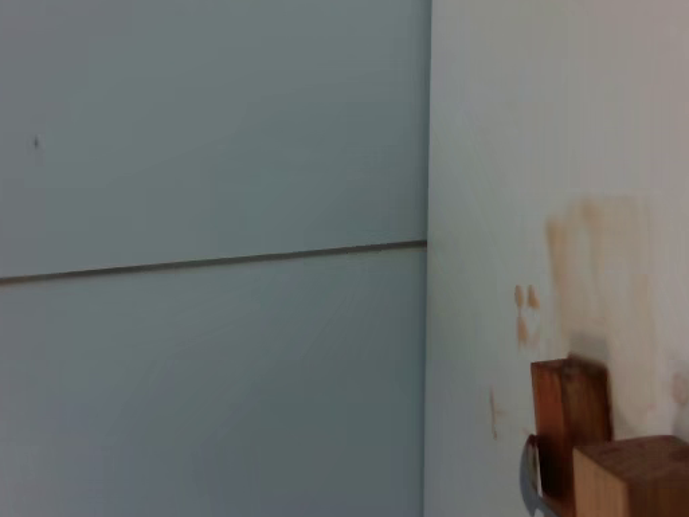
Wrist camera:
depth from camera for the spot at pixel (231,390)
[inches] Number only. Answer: 19.8
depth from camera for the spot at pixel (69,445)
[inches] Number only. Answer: 19.5
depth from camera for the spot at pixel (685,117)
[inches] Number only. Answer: 8.4
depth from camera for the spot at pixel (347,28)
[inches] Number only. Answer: 18.0
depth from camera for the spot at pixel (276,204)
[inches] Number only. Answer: 18.7
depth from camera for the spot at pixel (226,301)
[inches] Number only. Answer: 19.2
